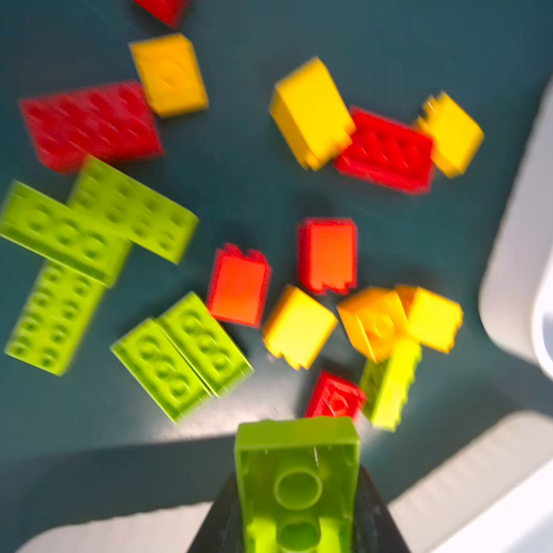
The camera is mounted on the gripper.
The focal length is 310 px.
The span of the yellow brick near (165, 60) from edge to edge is 3.4 centimeters.
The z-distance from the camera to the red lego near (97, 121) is 17.8 centimeters.
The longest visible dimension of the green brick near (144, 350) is 6.5 centimeters.
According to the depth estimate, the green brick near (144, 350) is 20.9 centimeters from the camera.
